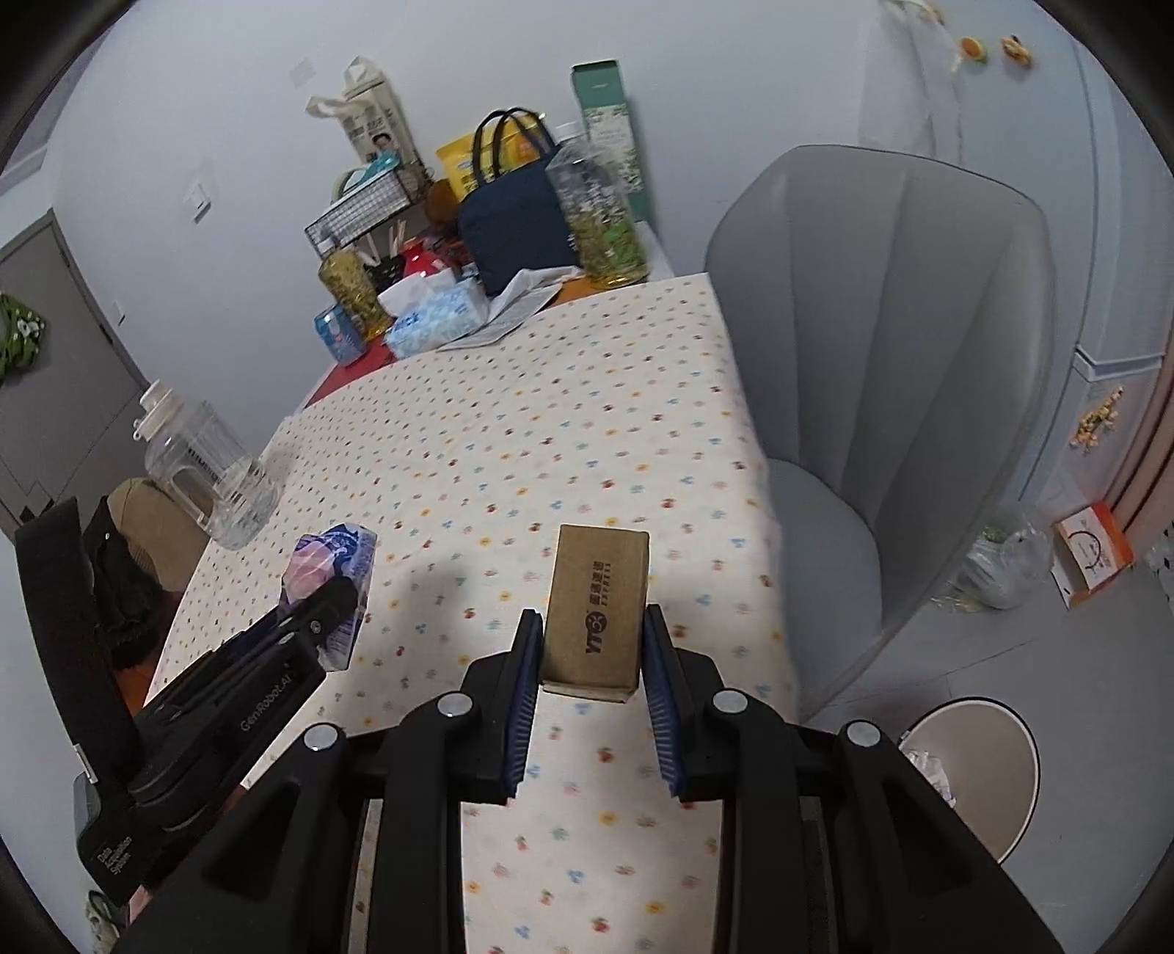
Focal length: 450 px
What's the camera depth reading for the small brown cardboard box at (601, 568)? 11.9 cm
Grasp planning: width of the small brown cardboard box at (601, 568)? 2.4 cm
